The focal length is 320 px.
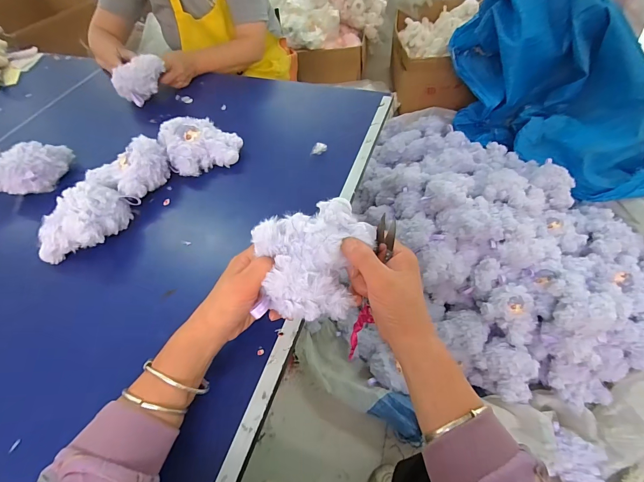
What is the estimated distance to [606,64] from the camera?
100.7cm

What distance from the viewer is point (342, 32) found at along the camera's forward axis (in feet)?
4.564

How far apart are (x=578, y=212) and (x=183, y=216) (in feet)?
3.436

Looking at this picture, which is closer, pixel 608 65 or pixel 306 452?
pixel 306 452

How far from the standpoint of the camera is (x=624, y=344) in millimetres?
741

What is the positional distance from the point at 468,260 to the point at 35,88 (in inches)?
46.80

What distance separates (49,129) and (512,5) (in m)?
1.322

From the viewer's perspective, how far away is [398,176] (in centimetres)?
94.5

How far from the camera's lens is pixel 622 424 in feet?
2.257

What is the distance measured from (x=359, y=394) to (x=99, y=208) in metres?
0.641

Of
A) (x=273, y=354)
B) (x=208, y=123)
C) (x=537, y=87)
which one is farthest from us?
(x=537, y=87)

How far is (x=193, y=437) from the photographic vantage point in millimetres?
328

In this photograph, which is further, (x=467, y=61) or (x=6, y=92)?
(x=467, y=61)

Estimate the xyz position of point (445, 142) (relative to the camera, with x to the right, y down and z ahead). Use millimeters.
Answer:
(429, -343, 1132)

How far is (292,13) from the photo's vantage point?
1313 mm

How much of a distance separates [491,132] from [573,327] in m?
0.794

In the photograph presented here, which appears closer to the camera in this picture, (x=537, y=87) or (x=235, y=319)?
(x=235, y=319)

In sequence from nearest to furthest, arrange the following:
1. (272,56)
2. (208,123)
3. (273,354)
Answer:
(273,354) → (208,123) → (272,56)

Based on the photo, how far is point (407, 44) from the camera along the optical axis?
4.825ft

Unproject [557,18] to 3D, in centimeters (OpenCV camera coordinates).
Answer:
(73.5, -69.6, 101.4)

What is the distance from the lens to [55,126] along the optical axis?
77.2 cm

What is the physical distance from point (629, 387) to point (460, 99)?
1.060m

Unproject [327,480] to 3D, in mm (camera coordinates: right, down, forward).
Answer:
(12, 556, 752)
